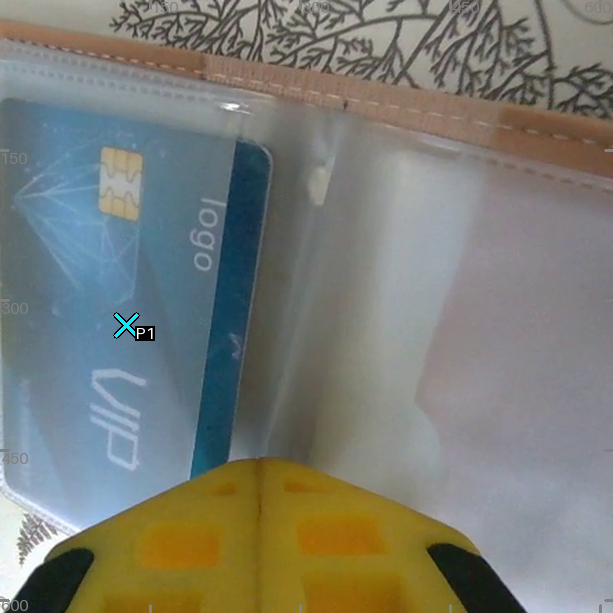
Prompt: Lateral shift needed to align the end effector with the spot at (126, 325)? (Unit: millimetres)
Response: left by 24 mm

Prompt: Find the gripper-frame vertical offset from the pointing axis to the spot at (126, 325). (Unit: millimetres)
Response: up by 24 mm

